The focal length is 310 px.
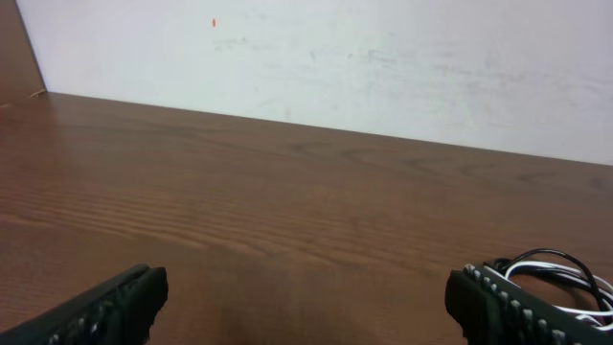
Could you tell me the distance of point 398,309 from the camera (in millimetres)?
282

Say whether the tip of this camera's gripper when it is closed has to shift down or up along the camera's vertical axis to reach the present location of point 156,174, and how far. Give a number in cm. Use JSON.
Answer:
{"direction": "up", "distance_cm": 3.1}

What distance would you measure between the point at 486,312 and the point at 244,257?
260mm

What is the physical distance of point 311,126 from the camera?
23.70 inches

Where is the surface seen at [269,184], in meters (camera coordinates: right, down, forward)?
(-0.052, 0.015, 0.421)

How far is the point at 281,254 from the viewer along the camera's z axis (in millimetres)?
320

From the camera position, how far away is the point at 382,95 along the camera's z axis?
0.563 m

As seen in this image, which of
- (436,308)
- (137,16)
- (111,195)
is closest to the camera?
(436,308)

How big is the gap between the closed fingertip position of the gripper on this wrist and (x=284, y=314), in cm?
19.1

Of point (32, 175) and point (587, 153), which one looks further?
point (587, 153)

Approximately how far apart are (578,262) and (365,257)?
0.685ft

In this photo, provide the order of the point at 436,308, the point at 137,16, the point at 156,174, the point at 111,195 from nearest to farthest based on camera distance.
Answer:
the point at 436,308 → the point at 111,195 → the point at 156,174 → the point at 137,16

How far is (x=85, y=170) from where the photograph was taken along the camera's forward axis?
40.1cm

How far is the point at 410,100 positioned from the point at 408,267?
34.2 cm

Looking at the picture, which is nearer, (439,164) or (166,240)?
(166,240)

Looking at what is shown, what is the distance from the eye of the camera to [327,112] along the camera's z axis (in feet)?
1.923

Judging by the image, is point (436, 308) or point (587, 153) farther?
point (587, 153)

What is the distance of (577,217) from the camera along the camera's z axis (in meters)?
0.436

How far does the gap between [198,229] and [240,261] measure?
0.066 m

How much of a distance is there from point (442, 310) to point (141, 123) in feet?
1.723

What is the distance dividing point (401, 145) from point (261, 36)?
0.313 metres

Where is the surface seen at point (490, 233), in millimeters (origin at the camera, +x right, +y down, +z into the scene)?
(228, 75, 387)

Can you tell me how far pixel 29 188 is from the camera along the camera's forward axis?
0.360 metres

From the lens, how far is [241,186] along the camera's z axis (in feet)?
1.352

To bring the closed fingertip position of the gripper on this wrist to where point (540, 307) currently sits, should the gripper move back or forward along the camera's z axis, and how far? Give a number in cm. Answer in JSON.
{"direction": "back", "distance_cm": 2.7}

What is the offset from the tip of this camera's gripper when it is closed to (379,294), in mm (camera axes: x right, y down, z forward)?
(68, 81, 197)

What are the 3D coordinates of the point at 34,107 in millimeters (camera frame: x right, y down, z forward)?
(-478, -114, 536)
